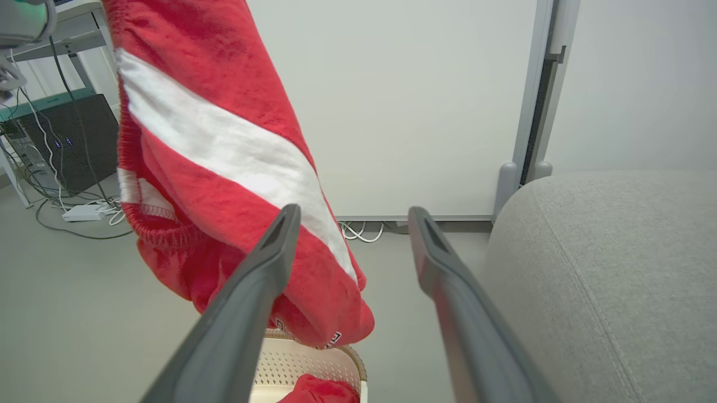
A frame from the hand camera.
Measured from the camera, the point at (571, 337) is 24 cm away.
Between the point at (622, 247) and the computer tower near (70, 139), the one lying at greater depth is the computer tower near (70, 139).
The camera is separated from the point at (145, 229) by 13 cm.
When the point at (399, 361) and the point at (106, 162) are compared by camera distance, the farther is the point at (106, 162).
